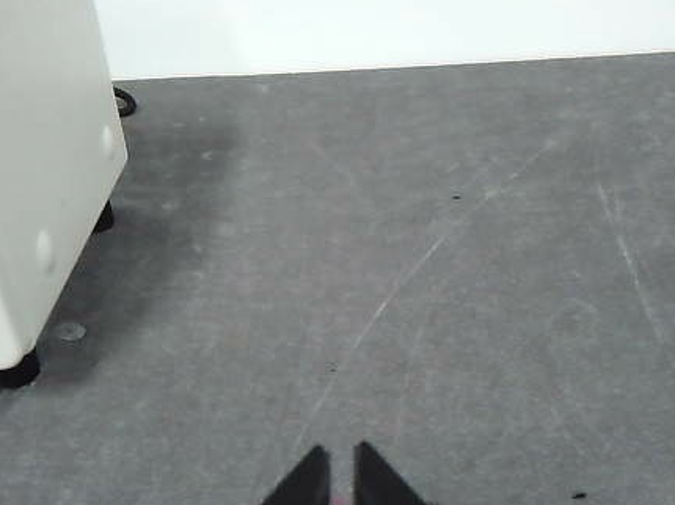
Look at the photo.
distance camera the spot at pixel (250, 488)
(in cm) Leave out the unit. 25.8
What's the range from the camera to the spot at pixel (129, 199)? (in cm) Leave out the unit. 46.7
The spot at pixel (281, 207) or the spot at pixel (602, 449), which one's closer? spot at pixel (602, 449)
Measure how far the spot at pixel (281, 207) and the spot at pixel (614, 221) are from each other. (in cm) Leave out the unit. 20.2
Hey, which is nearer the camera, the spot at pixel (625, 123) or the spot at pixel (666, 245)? spot at pixel (666, 245)
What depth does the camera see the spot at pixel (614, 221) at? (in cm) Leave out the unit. 42.4
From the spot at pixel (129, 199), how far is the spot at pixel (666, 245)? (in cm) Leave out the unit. 32.9
